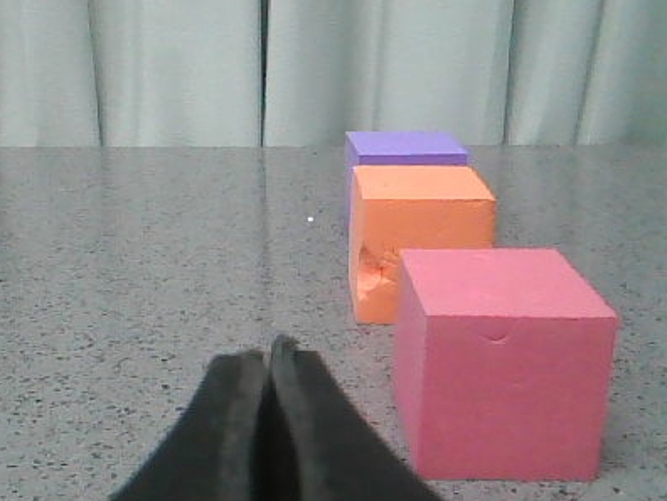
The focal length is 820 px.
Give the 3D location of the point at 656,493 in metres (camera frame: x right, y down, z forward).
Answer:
(0.103, 0.078, 0.282)

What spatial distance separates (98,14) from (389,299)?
43.5 centimetres

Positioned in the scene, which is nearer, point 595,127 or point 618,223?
point 618,223

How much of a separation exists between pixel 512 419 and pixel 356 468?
7.88 inches

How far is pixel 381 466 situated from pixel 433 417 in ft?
0.63

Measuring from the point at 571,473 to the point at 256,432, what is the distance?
0.21 meters

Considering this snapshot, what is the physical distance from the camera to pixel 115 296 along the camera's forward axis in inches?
16.32

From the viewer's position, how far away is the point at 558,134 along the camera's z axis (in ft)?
2.42

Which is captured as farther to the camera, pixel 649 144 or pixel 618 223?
pixel 649 144

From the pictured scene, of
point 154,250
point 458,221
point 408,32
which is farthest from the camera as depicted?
point 408,32

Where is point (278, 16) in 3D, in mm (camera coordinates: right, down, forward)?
(-46, -196, 683)

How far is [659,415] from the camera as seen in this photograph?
1.073 feet

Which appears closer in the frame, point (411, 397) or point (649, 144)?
point (411, 397)

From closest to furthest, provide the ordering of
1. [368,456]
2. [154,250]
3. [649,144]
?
[368,456] → [154,250] → [649,144]

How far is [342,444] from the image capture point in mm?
92

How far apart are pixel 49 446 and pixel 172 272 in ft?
0.55

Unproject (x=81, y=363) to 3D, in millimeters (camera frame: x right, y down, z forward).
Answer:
(-108, 48, 348)

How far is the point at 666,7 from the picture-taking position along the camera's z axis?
0.72m

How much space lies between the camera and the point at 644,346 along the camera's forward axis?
381 mm

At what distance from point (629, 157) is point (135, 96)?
0.42m

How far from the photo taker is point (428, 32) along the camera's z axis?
697 millimetres

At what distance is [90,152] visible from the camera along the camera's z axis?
69.5 cm

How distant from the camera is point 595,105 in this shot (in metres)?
0.73
